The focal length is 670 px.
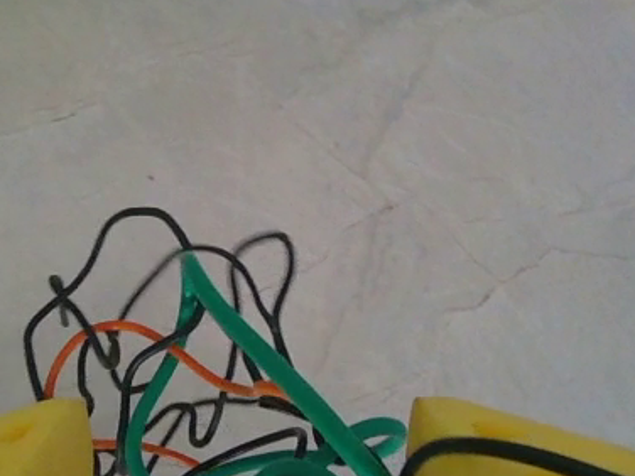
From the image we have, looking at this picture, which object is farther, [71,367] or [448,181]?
[448,181]

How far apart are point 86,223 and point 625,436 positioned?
9.20 inches

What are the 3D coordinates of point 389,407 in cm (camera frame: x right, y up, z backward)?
(2.4, -5.9, -24.2)

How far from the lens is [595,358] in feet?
0.97

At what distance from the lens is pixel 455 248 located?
0.27m

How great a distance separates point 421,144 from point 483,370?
0.09 metres

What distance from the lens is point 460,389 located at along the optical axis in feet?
0.85

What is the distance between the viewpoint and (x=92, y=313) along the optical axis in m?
0.20

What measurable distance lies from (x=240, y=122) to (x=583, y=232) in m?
0.17

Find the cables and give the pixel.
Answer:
(220, 426)

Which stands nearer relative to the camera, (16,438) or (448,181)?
(16,438)

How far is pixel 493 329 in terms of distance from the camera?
273 mm

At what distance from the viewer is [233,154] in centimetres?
23.4

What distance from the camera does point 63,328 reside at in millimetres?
195

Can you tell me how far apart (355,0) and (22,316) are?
0.18 m

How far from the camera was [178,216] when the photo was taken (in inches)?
8.64

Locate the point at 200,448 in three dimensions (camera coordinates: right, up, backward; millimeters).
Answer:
(-37, -65, -207)

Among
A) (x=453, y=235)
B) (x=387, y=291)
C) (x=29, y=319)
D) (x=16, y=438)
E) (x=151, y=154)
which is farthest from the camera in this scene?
(x=453, y=235)
